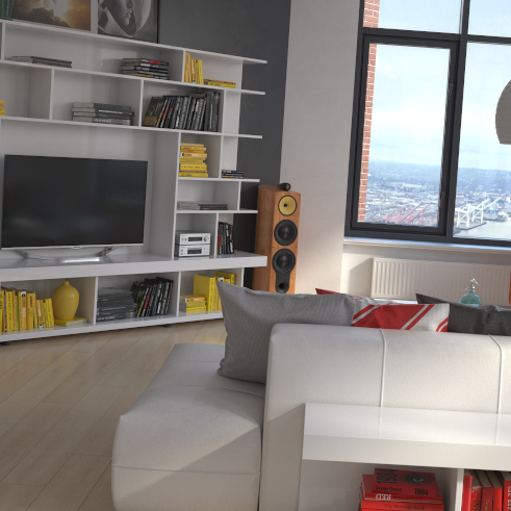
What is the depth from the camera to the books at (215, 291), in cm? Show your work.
Opposite edges: (219, 274), (215, 310)
Real size across the line of sight ≈ 28.1 cm
Size in the image = √((219 − 215)² + (310 − 274)²) = 36 px
Focal length ≈ 920 px
Depth = focal length × real size / size in the image = 920 × 28.1 / 36 = 718.1 cm
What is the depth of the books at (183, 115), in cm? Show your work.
Opposite edges: (184, 96), (184, 129)
Real size across the line of sight ≈ 25.1 cm
Size in the image = 129 − 96 = 33 px
Depth = focal length × real size / size in the image = 920 × 25.1 / 33 = 699.8 cm
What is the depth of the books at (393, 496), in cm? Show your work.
Opposite edges: (361, 488), (440, 492)
Real size across the line of sight ≈ 26.5 cm
Size in the image = √((440 − 361)² + (492 − 488)²) = 79 px
Depth = focal length × real size / size in the image = 920 × 26.5 / 79 = 308.6 cm
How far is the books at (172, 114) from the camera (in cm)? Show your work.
Opposite edges: (175, 95), (169, 128)
Real size across the line of sight ≈ 25.3 cm
Size in the image = √((175 − 169)² + (128 − 95)²) = 34 px
Depth = focal length × real size / size in the image = 920 × 25.3 / 34 = 684.6 cm
